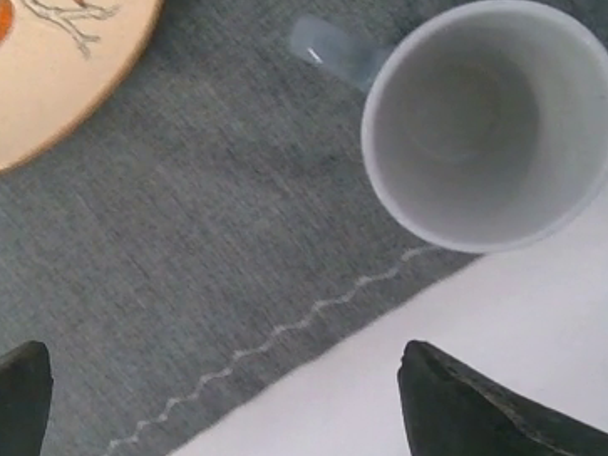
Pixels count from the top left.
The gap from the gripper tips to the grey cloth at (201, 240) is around 152 mm.
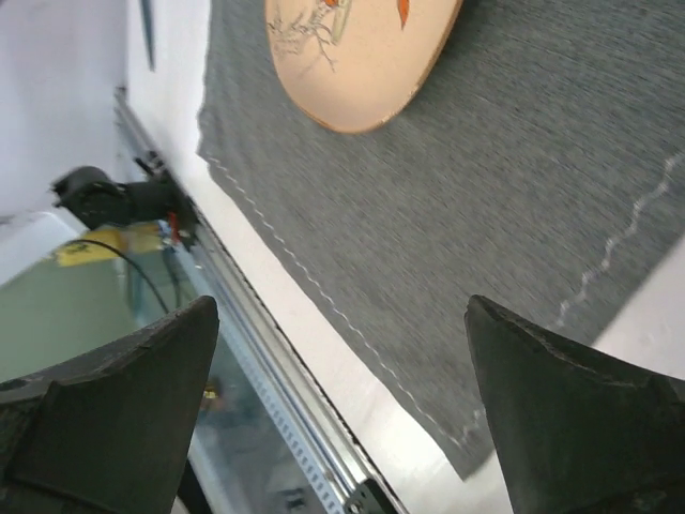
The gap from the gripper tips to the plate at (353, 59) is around 223 mm.
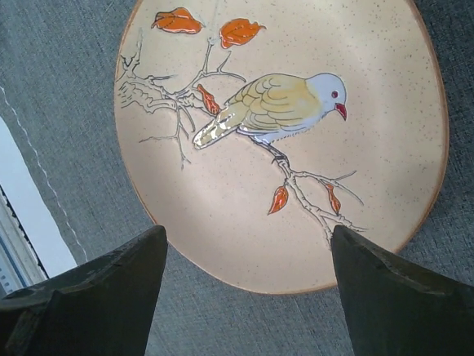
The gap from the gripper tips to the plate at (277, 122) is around 70 mm.
